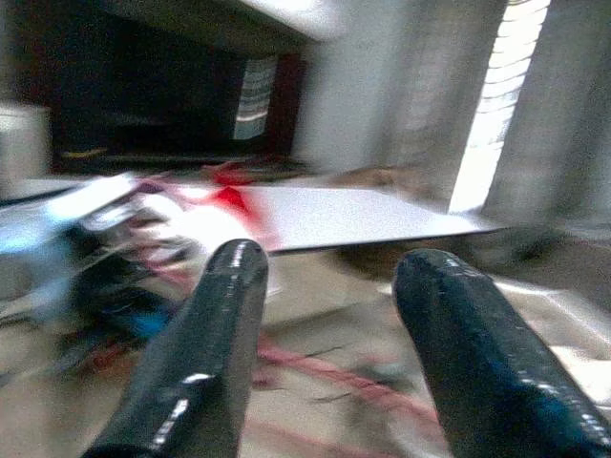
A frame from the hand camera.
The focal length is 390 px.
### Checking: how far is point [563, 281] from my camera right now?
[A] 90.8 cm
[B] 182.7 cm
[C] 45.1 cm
A

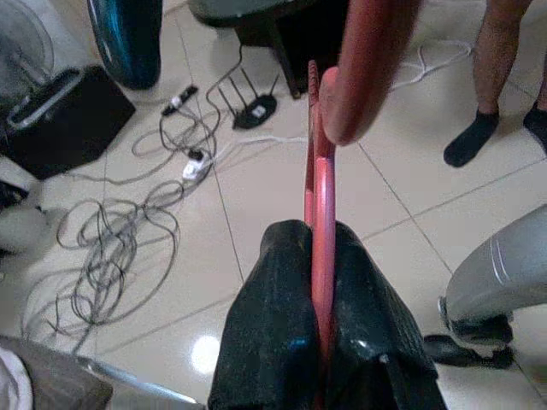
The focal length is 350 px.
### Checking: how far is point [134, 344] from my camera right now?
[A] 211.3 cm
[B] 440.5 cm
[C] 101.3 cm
C

